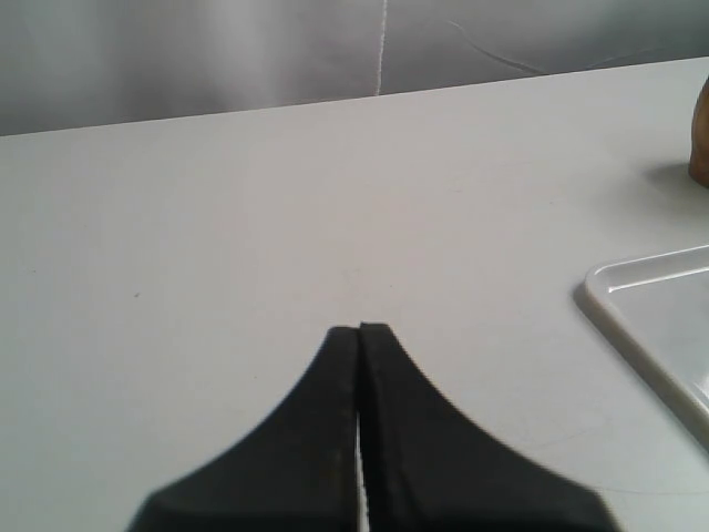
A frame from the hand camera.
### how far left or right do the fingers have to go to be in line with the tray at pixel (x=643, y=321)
right by 18.4 cm

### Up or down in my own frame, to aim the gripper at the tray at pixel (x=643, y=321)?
down

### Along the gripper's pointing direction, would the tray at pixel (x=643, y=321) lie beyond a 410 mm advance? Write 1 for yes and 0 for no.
0

